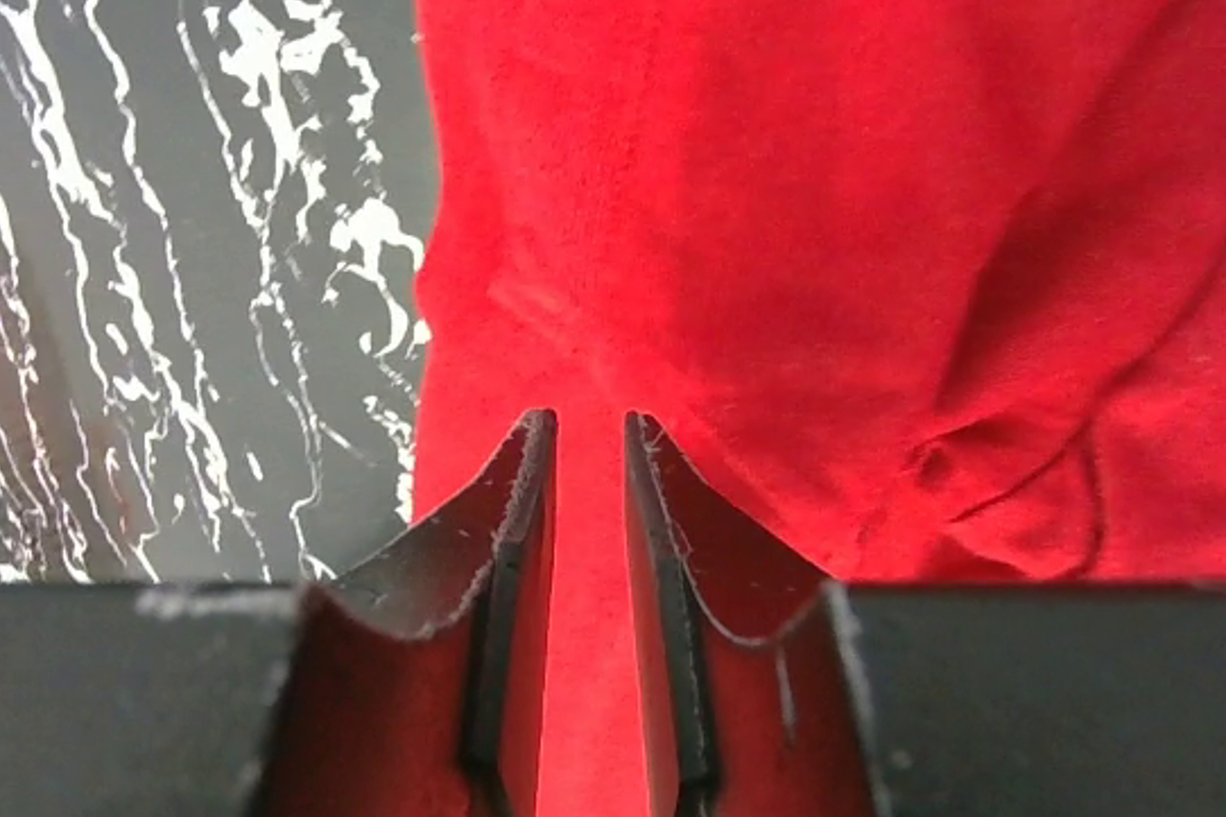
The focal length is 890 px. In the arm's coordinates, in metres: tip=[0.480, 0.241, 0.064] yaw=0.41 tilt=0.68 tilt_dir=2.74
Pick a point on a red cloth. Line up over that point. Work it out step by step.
Red cloth: pixel (871, 91)
Spot straight below the gripper: (688, 342)
Offset right in the image ≈ 0.030 m
Offset up in the image ≈ 0.052 m
Image right, in the arm's axes = (cos(yaw), sin(yaw)) = (cos(0.41), sin(0.41)) = (0.917, 0.399)
Image up, in the arm's axes = (-sin(yaw), cos(yaw)) = (-0.399, 0.917)
Move = offset right × image right + offset up × image up = 0.030 × (0.917, 0.399) + 0.052 × (-0.399, 0.917) = (0.007, 0.060) m
Target = tip + move = (0.480, 0.241) + (0.007, 0.060) = (0.487, 0.301) m
Distance to move = √(0.007² + 0.060²) = 0.060 m
Lined up before moving (within 0.02 m)? 0.060 ≥ 0.02, so no
